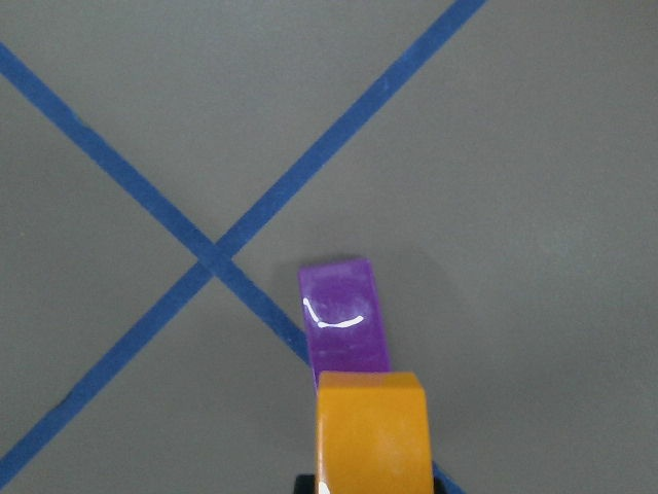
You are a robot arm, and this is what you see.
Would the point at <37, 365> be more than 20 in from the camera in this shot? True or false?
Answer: false
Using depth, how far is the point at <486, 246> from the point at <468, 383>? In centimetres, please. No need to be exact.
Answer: 6 cm
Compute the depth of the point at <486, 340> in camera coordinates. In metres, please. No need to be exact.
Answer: 0.22 m
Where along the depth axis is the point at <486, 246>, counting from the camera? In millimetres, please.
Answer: 216 mm
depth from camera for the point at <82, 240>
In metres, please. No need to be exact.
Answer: 0.21 m
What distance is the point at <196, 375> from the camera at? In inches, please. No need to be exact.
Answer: 8 in
